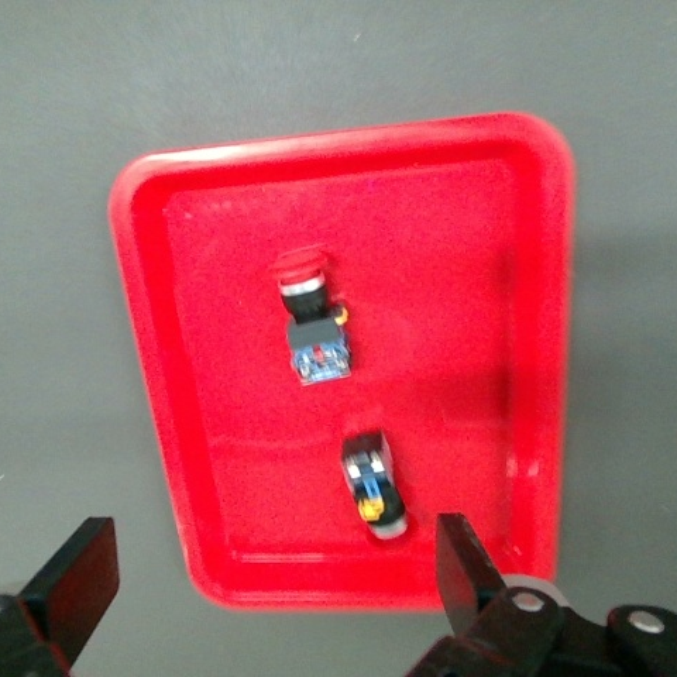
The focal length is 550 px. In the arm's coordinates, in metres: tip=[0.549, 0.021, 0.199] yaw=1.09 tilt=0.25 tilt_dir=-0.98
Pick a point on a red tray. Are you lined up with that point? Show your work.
Red tray: at (439, 219)
Spot straight below the gripper: (331, 356)
Error right in the picture ≈ 0.064 m
Error up in the picture ≈ 0.081 m
Picture right, in the arm's axes = (cos(yaw), sin(yaw)) = (cos(1.09), sin(1.09)) = (0.462, 0.887)
Picture up, in the arm's axes = (-sin(yaw), cos(yaw)) = (-0.887, 0.462)
Move = error right × picture right + error up × picture up = 0.064 × (0.462, 0.887) + 0.081 × (-0.887, 0.462) = (-0.042, 0.094) m
New position = tip + move = (0.549, 0.021) + (-0.042, 0.094) = (0.507, 0.115) m
Length of the move = √((-0.042)² + 0.094²) = 0.103 m
Lined up (within 0.02 m)? 0.103 ≥ 0.02, so no
